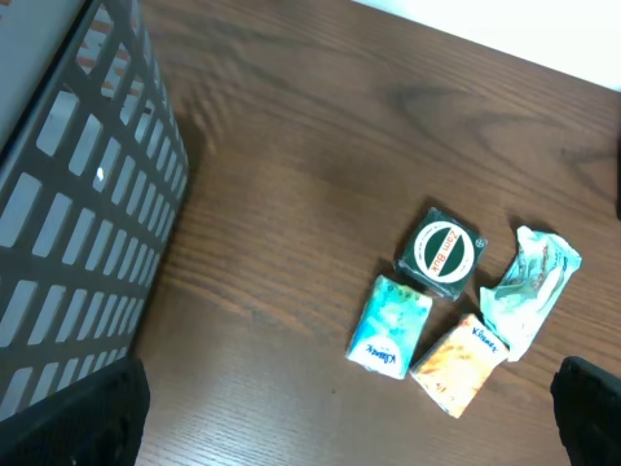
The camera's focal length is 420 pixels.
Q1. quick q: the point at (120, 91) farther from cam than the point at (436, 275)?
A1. No

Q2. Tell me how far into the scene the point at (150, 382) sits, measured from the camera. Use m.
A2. 0.366 metres

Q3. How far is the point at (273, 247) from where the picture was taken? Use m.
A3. 0.394 metres

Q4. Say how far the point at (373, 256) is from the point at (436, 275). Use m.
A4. 0.062 metres

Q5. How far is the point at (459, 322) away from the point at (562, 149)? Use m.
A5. 0.228 metres

